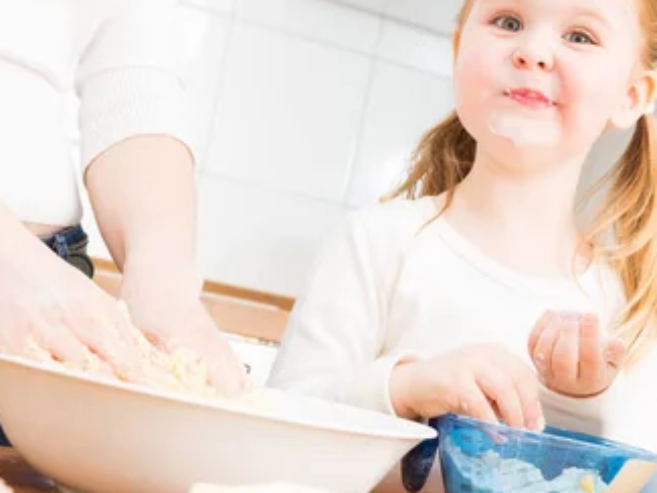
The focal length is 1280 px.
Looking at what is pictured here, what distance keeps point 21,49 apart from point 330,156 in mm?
1763

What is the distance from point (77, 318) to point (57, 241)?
0.40 meters

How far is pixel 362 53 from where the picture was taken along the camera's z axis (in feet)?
9.65

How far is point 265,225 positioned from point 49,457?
7.05 feet

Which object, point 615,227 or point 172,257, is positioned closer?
point 172,257

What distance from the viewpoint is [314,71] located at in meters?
2.90

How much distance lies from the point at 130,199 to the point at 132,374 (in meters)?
0.40

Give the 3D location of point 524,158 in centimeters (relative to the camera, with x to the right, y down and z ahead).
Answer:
(20, -9, 133)

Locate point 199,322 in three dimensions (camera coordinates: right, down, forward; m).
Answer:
(-0.10, 0.06, 0.96)

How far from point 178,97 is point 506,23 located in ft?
1.11

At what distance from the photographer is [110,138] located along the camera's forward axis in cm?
121

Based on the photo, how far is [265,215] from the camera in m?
2.84

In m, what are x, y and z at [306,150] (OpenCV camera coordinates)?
(-0.05, -0.22, 2.89)

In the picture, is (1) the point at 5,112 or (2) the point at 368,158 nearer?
(1) the point at 5,112

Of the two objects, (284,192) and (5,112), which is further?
(284,192)

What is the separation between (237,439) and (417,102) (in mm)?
2417

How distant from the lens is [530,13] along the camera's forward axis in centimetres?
128

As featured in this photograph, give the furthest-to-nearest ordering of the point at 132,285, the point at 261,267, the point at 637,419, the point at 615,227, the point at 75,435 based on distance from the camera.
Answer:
1. the point at 261,267
2. the point at 615,227
3. the point at 637,419
4. the point at 132,285
5. the point at 75,435

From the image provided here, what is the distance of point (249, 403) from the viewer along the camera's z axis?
83 cm

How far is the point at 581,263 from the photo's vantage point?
143 cm

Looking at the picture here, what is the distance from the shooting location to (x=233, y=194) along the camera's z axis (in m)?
2.82

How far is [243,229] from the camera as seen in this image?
281cm

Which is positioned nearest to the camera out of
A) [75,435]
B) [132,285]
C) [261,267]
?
[75,435]
